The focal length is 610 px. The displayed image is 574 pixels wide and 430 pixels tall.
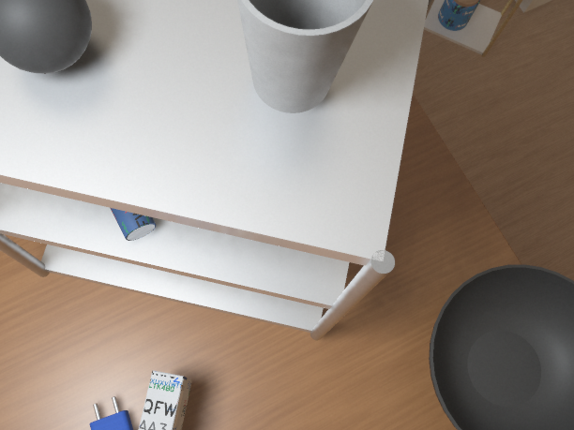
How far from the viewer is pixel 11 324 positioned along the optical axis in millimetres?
632

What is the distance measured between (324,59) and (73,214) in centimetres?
28.5

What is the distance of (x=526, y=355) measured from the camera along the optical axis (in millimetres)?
653

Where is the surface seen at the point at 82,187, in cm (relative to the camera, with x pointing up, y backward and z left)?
(1.5, -33.7, 11.3)

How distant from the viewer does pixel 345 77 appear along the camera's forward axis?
36.8 centimetres

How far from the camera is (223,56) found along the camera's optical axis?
1.206ft

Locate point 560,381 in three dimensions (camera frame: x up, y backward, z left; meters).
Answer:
(-0.173, -0.641, -0.283)

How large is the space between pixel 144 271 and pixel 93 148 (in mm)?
315

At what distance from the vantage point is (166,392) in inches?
21.24

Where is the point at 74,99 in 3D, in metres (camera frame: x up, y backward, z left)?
(0.067, -0.353, 0.123)

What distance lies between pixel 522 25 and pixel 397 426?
153.2 cm

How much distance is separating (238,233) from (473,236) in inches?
16.60

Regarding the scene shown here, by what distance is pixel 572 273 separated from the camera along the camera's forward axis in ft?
5.235

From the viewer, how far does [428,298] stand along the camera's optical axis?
0.669 metres

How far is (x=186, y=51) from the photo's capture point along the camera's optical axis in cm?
36.7

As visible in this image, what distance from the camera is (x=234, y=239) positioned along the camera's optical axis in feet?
1.627
